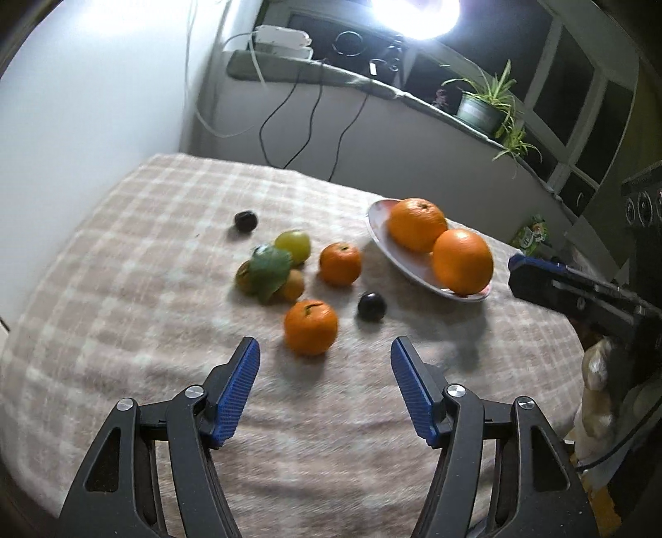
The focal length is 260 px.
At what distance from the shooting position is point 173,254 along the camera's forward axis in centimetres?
19.5

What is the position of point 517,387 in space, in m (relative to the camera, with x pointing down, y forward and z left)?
(0.120, 0.196, -0.206)

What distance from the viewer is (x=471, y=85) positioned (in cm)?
53.7

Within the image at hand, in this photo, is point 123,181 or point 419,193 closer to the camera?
point 123,181

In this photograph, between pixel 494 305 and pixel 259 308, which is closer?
pixel 259 308

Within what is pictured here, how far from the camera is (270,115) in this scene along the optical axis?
1.668 feet

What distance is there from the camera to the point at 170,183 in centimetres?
26.9

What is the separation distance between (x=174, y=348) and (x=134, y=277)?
0.249ft

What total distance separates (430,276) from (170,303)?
0.262 meters

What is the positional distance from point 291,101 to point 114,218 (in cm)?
47.3

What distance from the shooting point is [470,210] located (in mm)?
754

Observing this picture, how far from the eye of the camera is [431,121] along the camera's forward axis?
54.8 cm

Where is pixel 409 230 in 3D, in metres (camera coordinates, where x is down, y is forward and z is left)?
(-0.050, 0.270, -0.093)

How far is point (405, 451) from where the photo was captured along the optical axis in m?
0.133

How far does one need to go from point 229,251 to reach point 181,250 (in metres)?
0.046

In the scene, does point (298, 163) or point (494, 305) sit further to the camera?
point (298, 163)

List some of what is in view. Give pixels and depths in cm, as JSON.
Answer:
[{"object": "green grape-like fruit", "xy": [295, 244], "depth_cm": 22.4}, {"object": "green leaf", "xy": [269, 271], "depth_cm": 18.8}, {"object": "dark round plum", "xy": [371, 306], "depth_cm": 20.5}, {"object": "table", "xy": [123, 257], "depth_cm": 17.3}, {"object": "small orange mandarin", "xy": [310, 326], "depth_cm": 15.6}]

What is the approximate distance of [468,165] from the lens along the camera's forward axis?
2.086 ft
